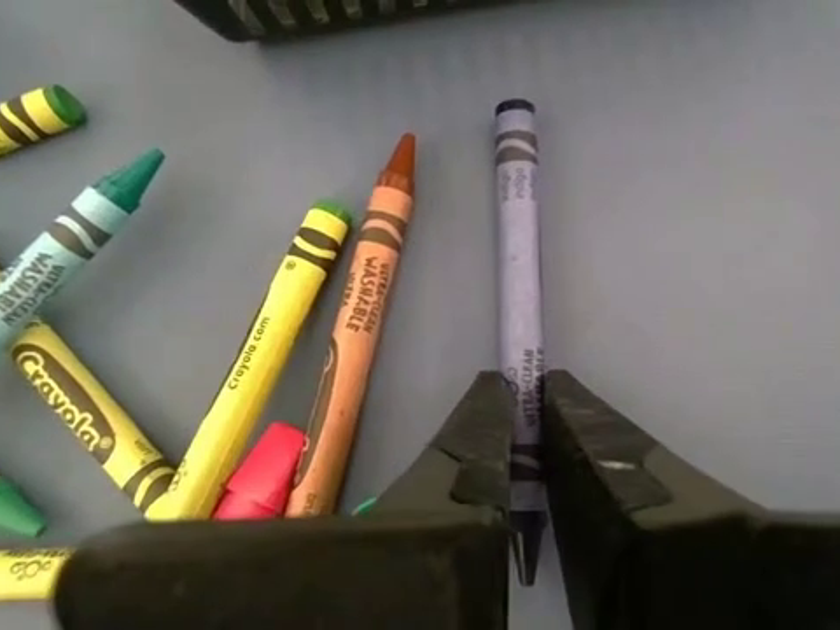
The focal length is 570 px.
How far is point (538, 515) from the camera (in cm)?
9.9
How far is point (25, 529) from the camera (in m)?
0.105
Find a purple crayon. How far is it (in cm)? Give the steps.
Location: (515, 139)
Opposite edges: (513, 100), (529, 584)
Size in pixels = √((529 − 513)² + (584 − 100)²) = 484 px
Physical size ≈ 9.2 cm
Depth = focal length × physical size / size in pixels = 570 × 9.2 / 484 = 10.8 cm
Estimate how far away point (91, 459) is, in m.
0.110
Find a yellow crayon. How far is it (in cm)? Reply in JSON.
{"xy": [216, 448], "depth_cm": 9.9}
